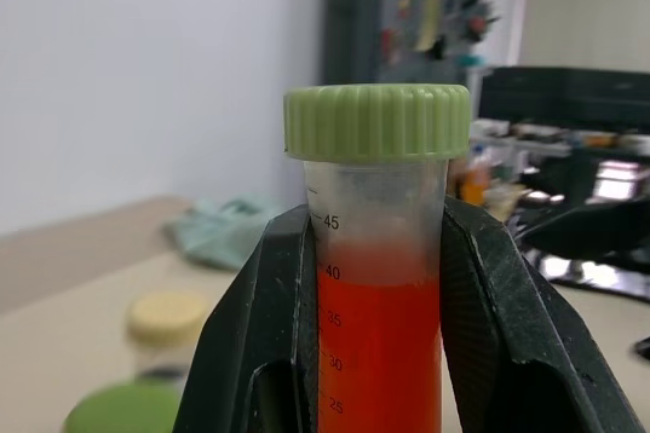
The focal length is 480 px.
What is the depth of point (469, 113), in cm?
8.2
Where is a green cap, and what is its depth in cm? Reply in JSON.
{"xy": [354, 123], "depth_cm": 7.3}
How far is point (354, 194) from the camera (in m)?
0.080
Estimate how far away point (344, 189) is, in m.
0.080
